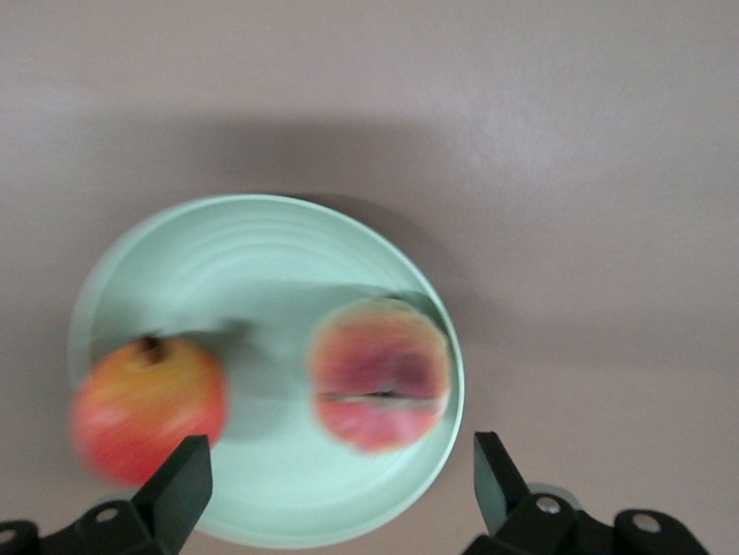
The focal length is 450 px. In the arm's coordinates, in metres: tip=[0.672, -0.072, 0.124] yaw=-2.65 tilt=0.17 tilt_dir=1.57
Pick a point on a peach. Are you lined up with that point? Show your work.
Peach: at (378, 357)
Where the gripper would land: (359, 366)
Error right in the picture: about 0.009 m
Error up in the picture: about 0.004 m
Picture right, in the arm's axes = (cos(yaw), sin(yaw)) = (cos(-2.65), sin(-2.65)) = (-0.882, -0.472)
Picture up, in the arm's axes = (-sin(yaw), cos(yaw)) = (0.472, -0.882)
Move = error right * picture right + error up * picture up = 0.009 * (-0.882, -0.472) + 0.004 * (0.472, -0.882) = (-0.006, -0.008) m
Target = tip + move = (0.672, -0.072) + (-0.006, -0.008) = (0.666, -0.080) m
Length of the move = sqrt((-0.006)^2 + (-0.008)^2) = 0.010 m
Lined up (within 0.02 m)? 0.010 < 0.02, so yes
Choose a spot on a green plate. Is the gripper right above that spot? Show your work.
Green plate: at (239, 272)
Where the gripper would land: (359, 366)
Error right in the picture: about -0.078 m
Error up in the picture: about 0.034 m
Picture right, in the arm's axes = (cos(yaw), sin(yaw)) = (cos(-2.65), sin(-2.65)) = (-0.882, -0.472)
Picture up, in the arm's axes = (-sin(yaw), cos(yaw)) = (0.472, -0.882)
Move = error right * picture right + error up * picture up = -0.078 * (-0.882, -0.472) + 0.034 * (0.472, -0.882) = (0.085, 0.007) m
Target = tip + move = (0.672, -0.072) + (0.085, 0.007) = (0.757, -0.065) m
Length of the move = sqrt(0.085^2 + 0.007^2) = 0.085 m
Lined up (within 0.02 m)? 0.085 >= 0.02, so no
